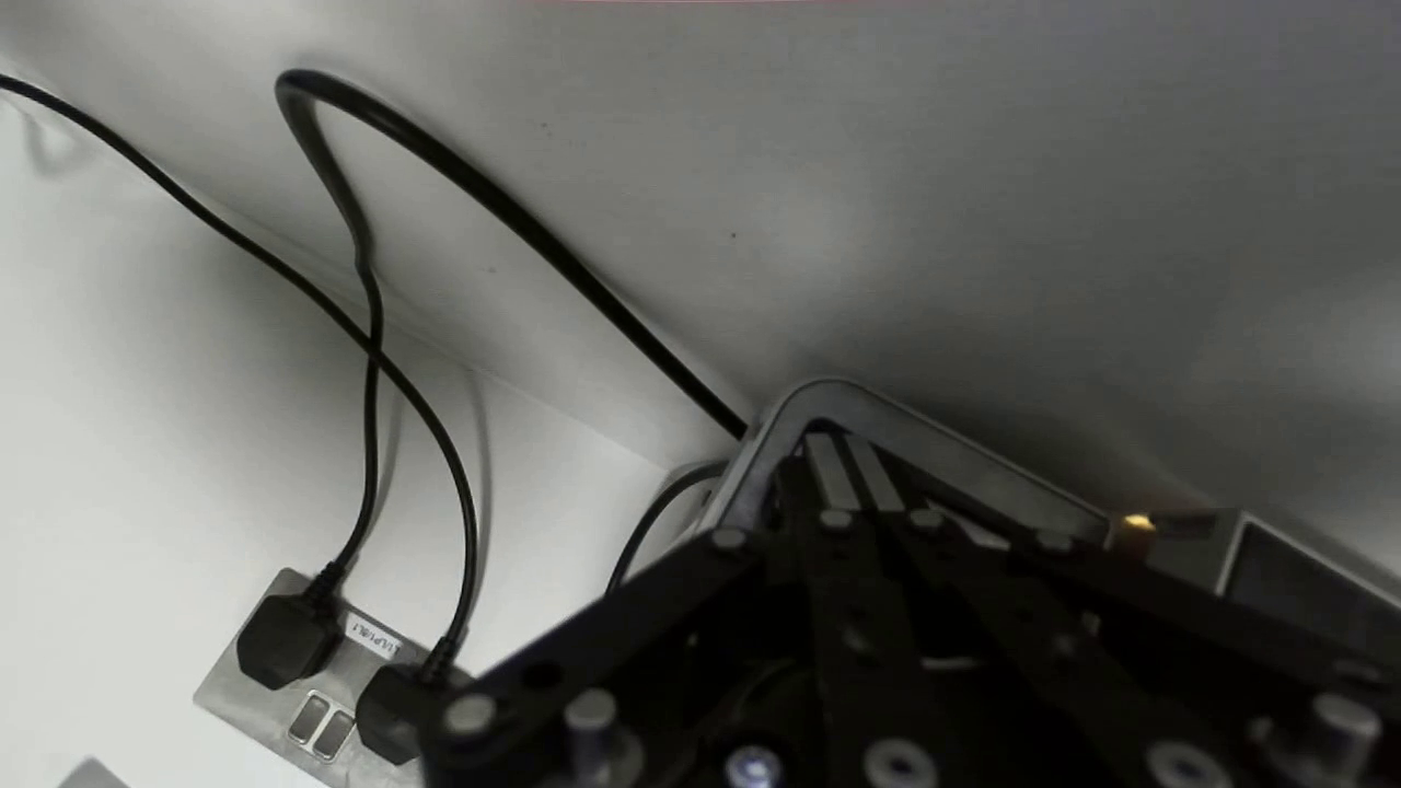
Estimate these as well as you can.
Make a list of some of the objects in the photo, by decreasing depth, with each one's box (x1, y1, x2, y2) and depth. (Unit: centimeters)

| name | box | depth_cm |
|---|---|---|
| metal wall socket | [194, 569, 428, 788] | 43.2 |
| black power plug | [235, 563, 344, 691] | 42.8 |
| black power plug | [356, 639, 454, 765] | 41.6 |
| black power cable | [276, 89, 384, 577] | 23.1 |

